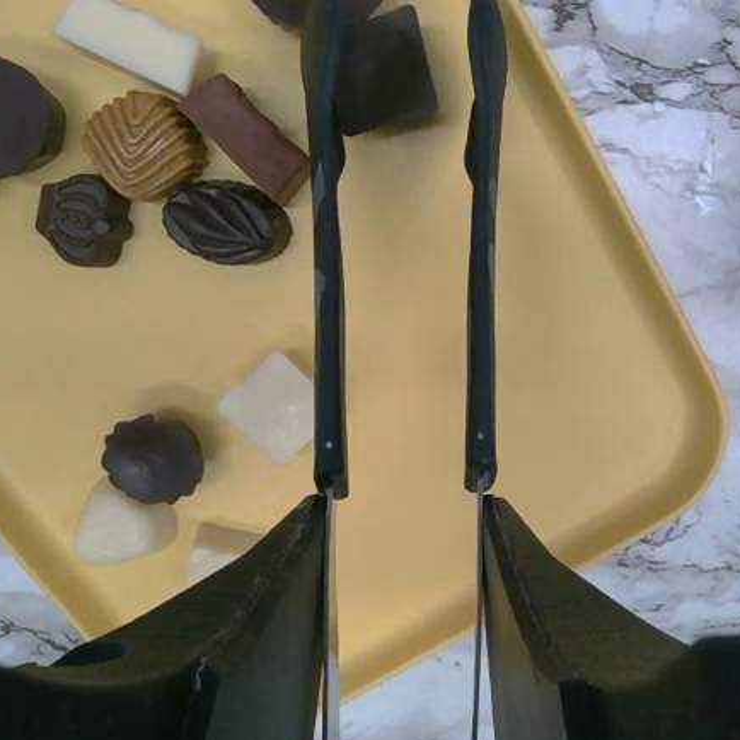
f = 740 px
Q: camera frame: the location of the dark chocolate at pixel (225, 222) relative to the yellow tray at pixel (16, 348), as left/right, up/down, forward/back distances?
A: Right: 7.3 cm, then up: 3.3 cm, then back: 2.3 cm.
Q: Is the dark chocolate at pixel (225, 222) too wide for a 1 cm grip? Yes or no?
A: Yes.
